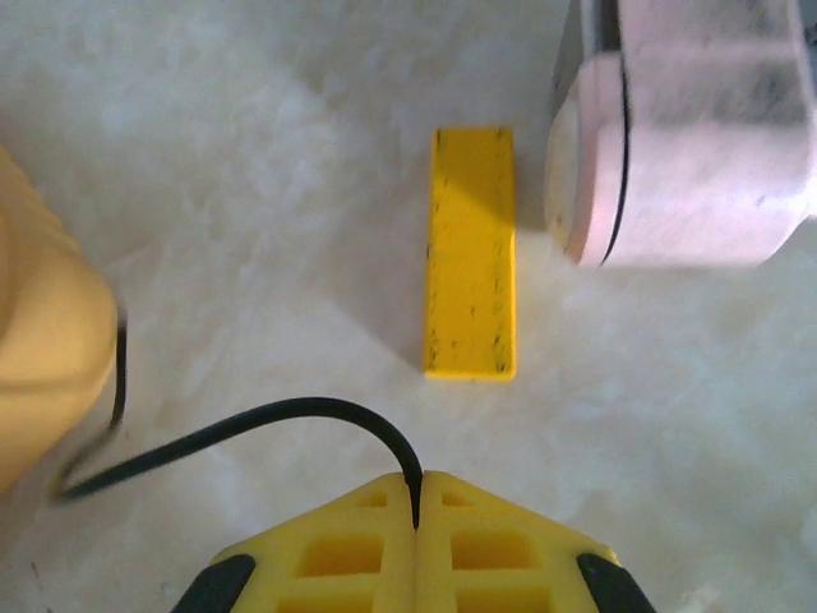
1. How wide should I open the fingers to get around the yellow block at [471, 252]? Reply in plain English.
About 2.9 centimetres, judging by the image.
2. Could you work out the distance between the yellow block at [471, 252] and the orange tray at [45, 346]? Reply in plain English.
13.9 centimetres
